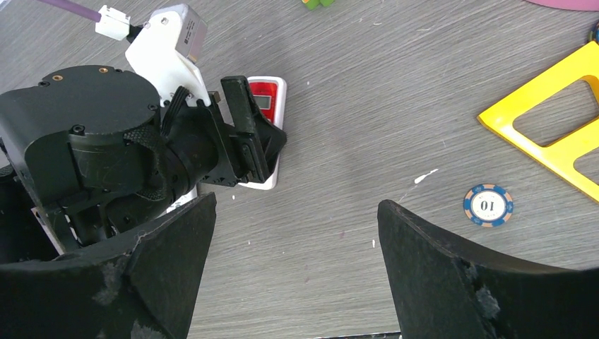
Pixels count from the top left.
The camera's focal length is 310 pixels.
The chip seen at (488, 205) lies to the gripper's right.
The z-distance from the camera to the chip seen at (488, 205) is 28.3 centimetres.
